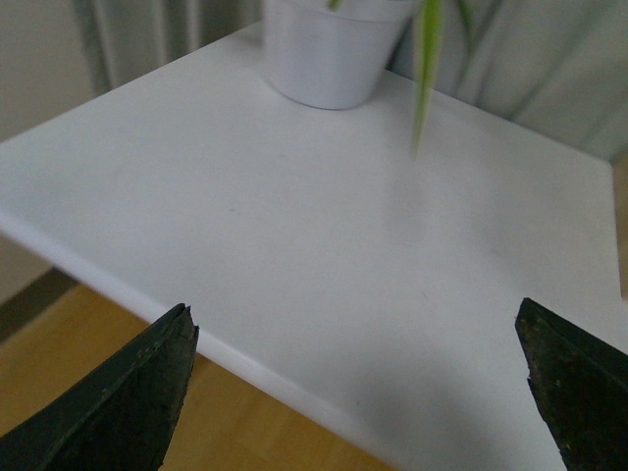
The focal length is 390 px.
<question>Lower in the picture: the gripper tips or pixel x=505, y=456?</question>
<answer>In the picture, pixel x=505, y=456 appears lower than the gripper tips.</answer>
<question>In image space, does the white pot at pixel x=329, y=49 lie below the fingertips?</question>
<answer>No.</answer>
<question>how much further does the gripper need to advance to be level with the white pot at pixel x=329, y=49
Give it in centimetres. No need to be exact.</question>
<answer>Around 37cm to go.</answer>
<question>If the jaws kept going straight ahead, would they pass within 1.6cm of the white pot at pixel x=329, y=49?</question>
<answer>no</answer>
